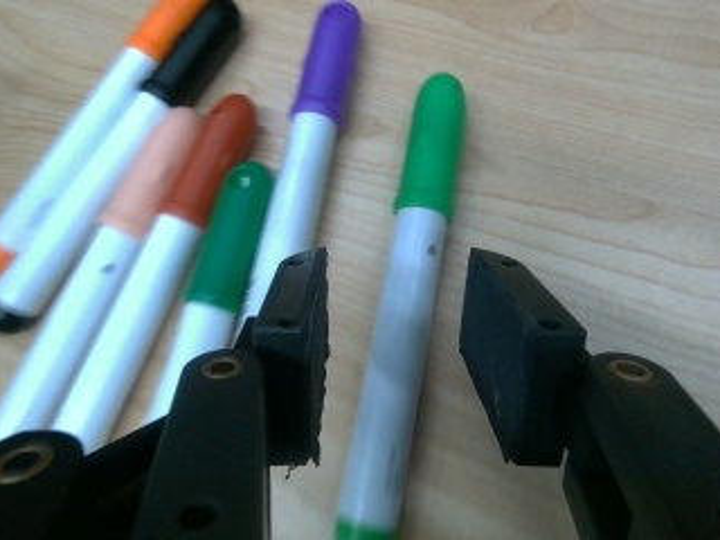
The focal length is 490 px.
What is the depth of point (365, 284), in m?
0.146
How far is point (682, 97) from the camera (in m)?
0.148
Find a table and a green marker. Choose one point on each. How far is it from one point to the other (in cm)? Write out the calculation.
Table: at (660, 145), depth ≈ 14.5 cm
Green marker: at (410, 280), depth ≈ 13.3 cm
Difference in the image plane ≈ 8.6 cm
Depth difference = 14.5 - 13.3 = 1.2 cm
Total distance = sqrt(difference in the image plane^2 + depth difference^2) = sqrt(8.6^2 + 1.2^2) = 8.7 cm
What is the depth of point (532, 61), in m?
0.160
